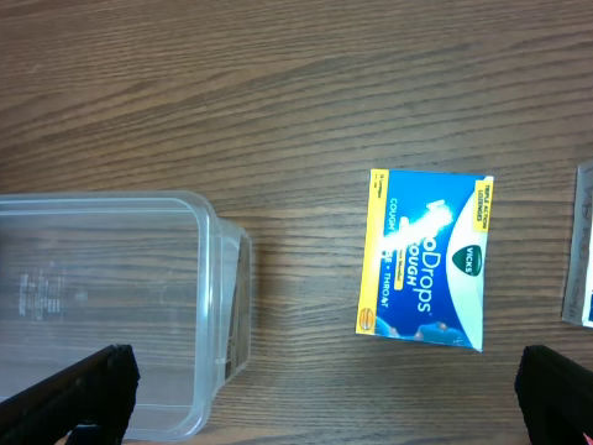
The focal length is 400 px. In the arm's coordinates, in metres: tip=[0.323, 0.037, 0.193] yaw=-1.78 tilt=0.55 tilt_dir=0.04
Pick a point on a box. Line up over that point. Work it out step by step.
Box: pixel (428, 221)
Where the gripper would land: (362, 299)
Offset right in the picture ~ 0.043 m
Offset up in the picture ~ 0.051 m
Picture right, in the arm's axes = (cos(yaw), sin(yaw)) = (cos(-1.78), sin(-1.78)) = (-0.208, -0.978)
Picture up, in the arm's axes = (-sin(yaw), cos(yaw)) = (0.978, -0.208)
Move = offset right * picture right + offset up * picture up = 0.043 * (-0.208, -0.978) + 0.051 * (0.978, -0.208) = (0.041, -0.053) m
New position = tip + move = (0.323, 0.037) + (0.041, -0.053) = (0.364, -0.016) m
Distance to move = sqrt(0.041**2 + (-0.053)**2) = 0.067 m
Lined up to begin with (within 0.02 m)? 0.067 >= 0.02, so no
